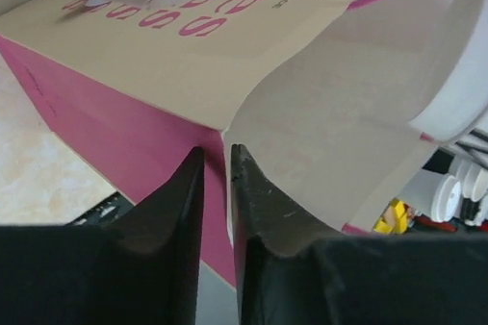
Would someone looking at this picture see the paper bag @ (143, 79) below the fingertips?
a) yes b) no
b) no
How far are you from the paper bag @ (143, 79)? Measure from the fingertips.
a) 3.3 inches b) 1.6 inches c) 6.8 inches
b) 1.6 inches
